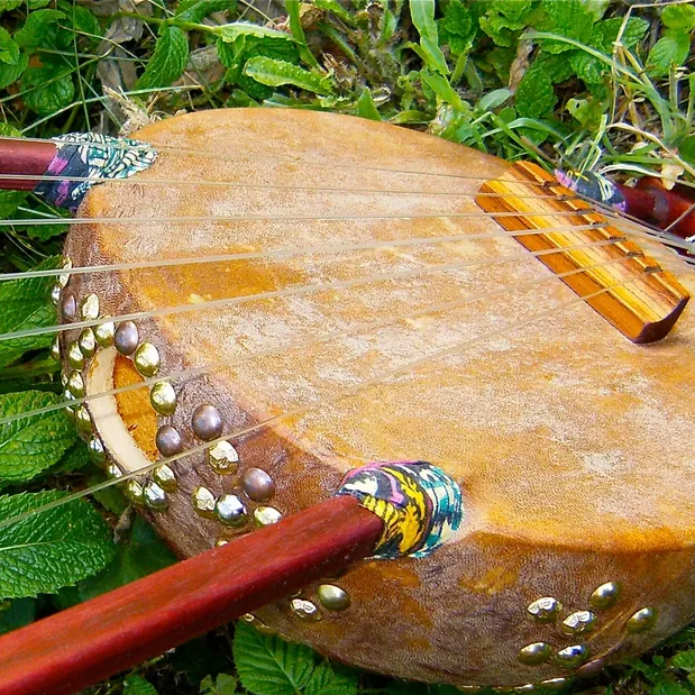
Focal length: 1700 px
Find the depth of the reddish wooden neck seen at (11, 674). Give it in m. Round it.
Depth: 0.50 meters.
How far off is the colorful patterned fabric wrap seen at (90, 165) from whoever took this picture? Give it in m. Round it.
It's about 0.71 meters away.
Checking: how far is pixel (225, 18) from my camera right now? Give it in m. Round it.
About 0.94 meters from the camera.
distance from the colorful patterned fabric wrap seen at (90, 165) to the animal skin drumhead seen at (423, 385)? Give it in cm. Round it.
That's roughly 17 centimeters.
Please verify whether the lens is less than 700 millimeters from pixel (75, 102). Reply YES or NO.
NO
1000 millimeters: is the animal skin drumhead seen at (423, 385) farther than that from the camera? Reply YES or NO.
NO
